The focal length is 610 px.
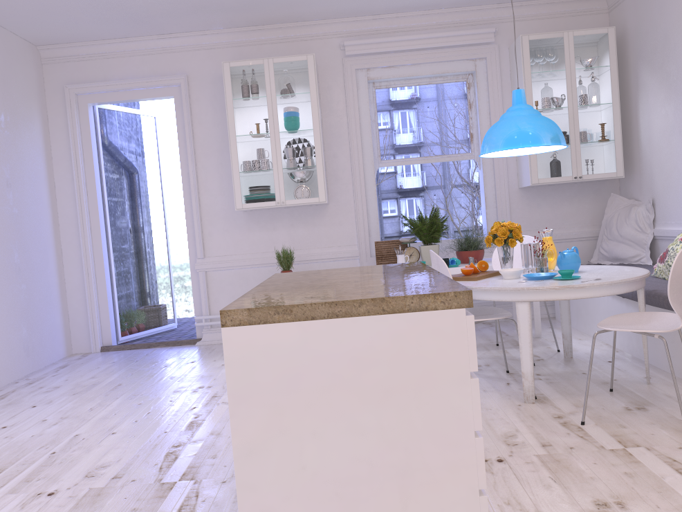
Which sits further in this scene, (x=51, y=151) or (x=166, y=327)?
(x=166, y=327)

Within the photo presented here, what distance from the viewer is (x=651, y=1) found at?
4906mm

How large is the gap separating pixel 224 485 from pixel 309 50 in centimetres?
431

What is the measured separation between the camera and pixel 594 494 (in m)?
2.20

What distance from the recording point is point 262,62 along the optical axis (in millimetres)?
5373

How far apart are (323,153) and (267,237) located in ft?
3.27

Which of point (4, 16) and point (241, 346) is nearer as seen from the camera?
point (241, 346)

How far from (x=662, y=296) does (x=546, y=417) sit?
1.14 meters

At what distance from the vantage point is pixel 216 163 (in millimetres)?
5821

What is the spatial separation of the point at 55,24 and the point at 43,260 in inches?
80.8

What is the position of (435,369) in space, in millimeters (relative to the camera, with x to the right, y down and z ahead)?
(244, 294, 1587)

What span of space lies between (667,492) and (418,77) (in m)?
4.50

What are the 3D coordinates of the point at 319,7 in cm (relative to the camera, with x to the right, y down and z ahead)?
(-18, -216, 533)

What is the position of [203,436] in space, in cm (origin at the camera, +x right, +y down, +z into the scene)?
(-72, 94, 319)

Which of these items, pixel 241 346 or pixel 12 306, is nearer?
pixel 241 346

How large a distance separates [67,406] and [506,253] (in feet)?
9.90

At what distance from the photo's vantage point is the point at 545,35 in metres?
5.32

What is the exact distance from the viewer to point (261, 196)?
5436 millimetres

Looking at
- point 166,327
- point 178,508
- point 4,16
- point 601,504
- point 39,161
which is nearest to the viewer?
point 601,504

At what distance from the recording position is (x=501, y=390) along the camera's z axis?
3562mm

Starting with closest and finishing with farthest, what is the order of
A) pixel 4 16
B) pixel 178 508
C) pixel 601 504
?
pixel 601 504
pixel 178 508
pixel 4 16

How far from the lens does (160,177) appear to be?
683 cm

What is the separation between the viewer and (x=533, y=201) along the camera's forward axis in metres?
5.79
